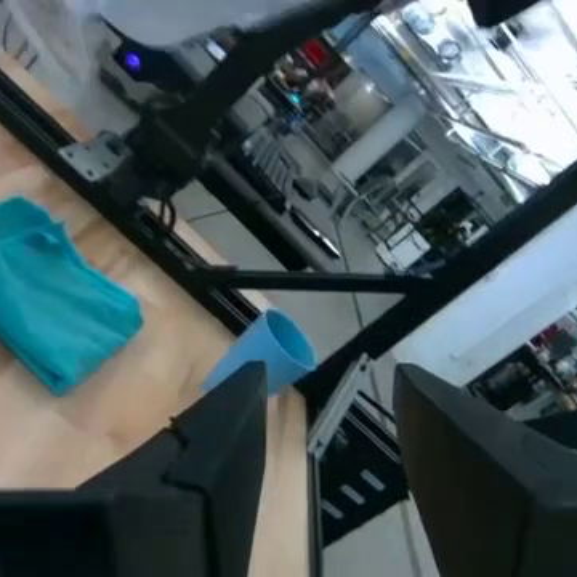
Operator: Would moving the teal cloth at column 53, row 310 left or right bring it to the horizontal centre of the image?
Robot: Right
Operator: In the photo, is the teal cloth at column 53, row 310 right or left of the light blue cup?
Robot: Left
